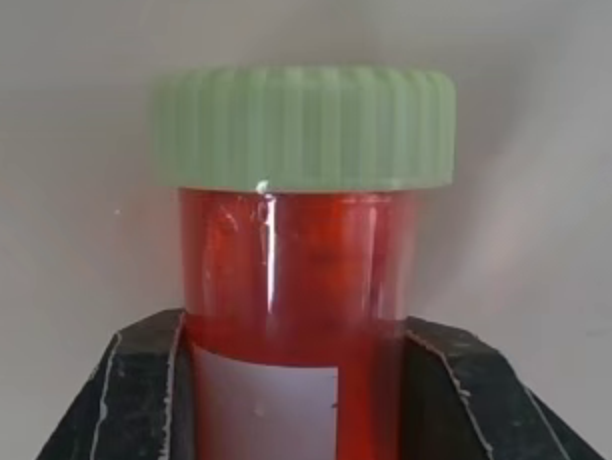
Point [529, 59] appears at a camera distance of 0.116 m.
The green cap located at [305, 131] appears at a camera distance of 0.077 m.
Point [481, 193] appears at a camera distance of 0.117 m.
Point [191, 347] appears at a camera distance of 0.087 m.
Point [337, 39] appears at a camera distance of 0.112 m.
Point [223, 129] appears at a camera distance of 0.079 m.
